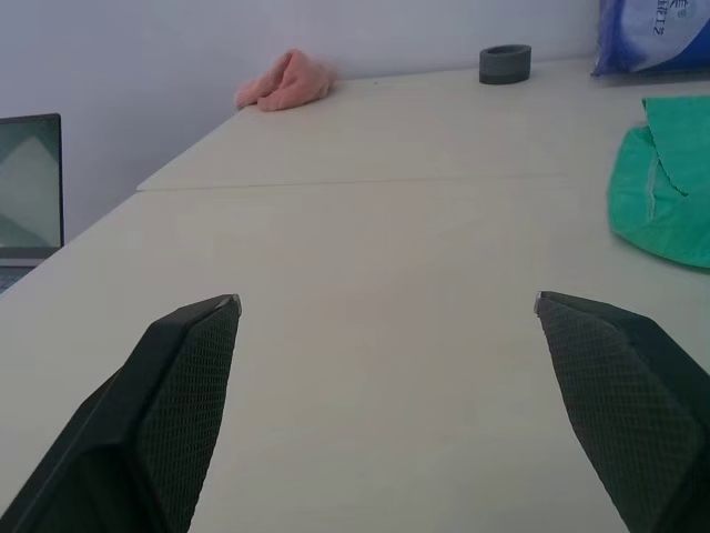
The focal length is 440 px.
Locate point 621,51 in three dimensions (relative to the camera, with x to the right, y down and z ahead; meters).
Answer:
(0.274, -0.226, 0.445)

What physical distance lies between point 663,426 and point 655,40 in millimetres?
516

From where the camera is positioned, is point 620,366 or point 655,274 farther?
point 655,274

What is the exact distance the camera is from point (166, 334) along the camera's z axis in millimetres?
73

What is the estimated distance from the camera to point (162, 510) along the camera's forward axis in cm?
6.3

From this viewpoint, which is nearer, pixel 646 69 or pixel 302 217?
pixel 302 217

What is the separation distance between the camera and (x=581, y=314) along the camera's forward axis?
0.083 metres

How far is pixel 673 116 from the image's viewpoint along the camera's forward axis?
0.353 m

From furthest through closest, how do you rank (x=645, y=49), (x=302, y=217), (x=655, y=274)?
1. (x=645, y=49)
2. (x=302, y=217)
3. (x=655, y=274)

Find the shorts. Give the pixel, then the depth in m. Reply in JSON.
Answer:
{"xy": [660, 189], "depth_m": 0.268}

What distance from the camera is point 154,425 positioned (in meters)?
0.061

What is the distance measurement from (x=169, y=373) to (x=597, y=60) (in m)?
0.568

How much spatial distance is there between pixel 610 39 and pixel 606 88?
4.8cm

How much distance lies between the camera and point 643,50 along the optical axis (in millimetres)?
437

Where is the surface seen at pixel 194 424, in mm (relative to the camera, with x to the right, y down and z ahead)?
(-27, 26, 73)

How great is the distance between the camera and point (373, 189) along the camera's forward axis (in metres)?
0.340

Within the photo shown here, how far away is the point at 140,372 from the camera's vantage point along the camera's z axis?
0.065 meters
